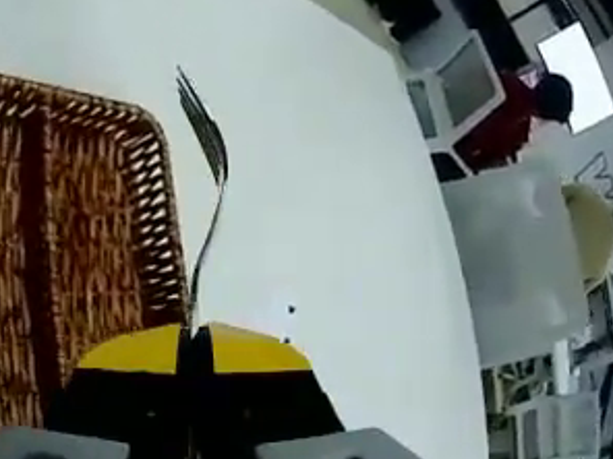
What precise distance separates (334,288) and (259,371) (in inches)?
15.74

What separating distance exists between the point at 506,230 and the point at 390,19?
12.393 ft

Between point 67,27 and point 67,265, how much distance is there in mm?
194

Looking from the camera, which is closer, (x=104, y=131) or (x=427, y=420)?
(x=104, y=131)

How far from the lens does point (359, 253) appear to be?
55.7cm

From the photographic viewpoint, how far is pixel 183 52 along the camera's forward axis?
0.389m

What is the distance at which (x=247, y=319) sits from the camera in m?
0.367

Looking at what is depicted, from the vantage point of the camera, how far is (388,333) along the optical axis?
56.8 centimetres

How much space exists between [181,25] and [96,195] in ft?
0.741

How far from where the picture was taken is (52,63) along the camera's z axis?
0.264m

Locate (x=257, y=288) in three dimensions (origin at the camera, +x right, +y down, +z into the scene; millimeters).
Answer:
(-41, 53, 388)

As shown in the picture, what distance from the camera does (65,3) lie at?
28.2 centimetres

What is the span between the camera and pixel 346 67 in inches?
28.02

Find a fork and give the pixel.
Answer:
[218,158]

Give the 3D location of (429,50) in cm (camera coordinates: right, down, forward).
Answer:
(130.0, -166.7, 397.3)

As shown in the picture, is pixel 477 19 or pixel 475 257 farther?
pixel 477 19

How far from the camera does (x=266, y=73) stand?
0.500 metres

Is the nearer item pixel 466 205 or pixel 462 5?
pixel 466 205
